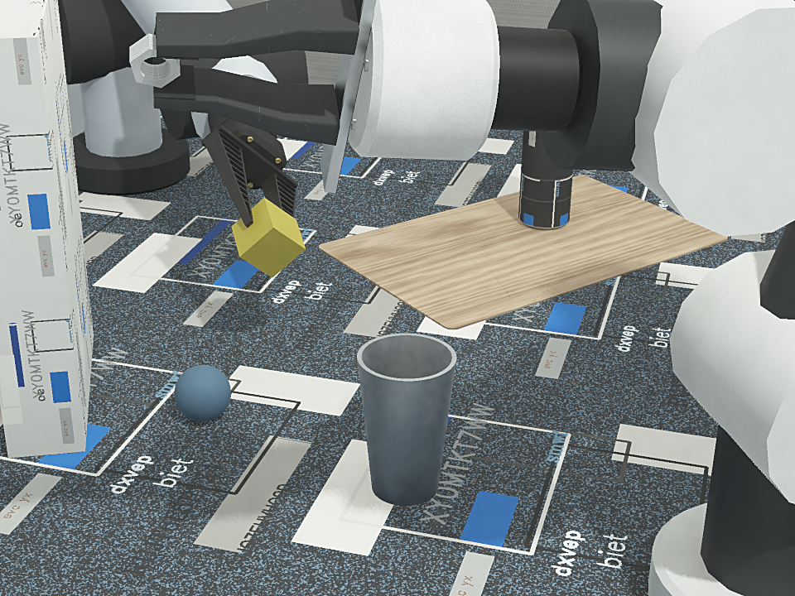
Estimate the real-world distance between the block at (268, 238) and the spot at (281, 66).
a) 18.0 inches
b) 5.0 inches
c) 9.5 inches
c
distance from camera to the cup at (406, 413)?
a) 32.9 inches
b) 20.8 inches
a
Depth to the nut at (154, 71), please.
a) 21.7 inches
b) 12.7 inches
a
From where the camera stands, is the ball at (202, 392) or the spot at (148, 156) closer?
a) the spot at (148, 156)
b) the ball at (202, 392)
b
